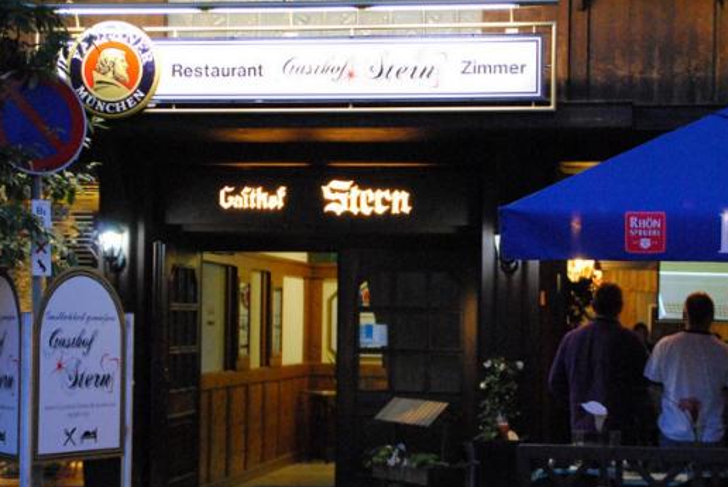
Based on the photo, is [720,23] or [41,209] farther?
[720,23]

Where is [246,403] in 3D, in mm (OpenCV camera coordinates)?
(-1241, 1679, 14832)

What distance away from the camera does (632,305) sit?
42.2ft

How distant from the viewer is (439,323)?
489 inches

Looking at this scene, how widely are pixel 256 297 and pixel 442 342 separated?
3476 millimetres

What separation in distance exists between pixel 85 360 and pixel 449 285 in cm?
436

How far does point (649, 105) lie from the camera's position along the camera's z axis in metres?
11.3

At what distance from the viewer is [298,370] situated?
16816 mm

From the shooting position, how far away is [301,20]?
12145 mm

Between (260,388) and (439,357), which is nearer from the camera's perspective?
(439,357)

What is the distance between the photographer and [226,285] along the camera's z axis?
14.3 meters

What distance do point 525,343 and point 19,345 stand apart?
457 centimetres

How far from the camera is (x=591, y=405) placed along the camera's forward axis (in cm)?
819

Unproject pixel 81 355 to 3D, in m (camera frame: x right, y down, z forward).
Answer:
(-1.77, 0.70, 8.83)

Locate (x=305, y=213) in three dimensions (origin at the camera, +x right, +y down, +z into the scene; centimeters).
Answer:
(-51, -26, 1230)

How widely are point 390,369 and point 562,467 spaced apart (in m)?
5.91

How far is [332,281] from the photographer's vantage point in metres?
17.5

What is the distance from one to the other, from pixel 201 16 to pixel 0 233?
4164 mm

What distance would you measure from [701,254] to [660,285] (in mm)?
6058

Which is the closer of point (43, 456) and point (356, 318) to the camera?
point (43, 456)

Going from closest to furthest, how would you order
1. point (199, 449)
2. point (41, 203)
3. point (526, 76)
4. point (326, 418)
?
point (41, 203)
point (526, 76)
point (199, 449)
point (326, 418)

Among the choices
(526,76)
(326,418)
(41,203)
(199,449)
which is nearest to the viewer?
(41,203)

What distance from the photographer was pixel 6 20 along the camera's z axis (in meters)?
8.51
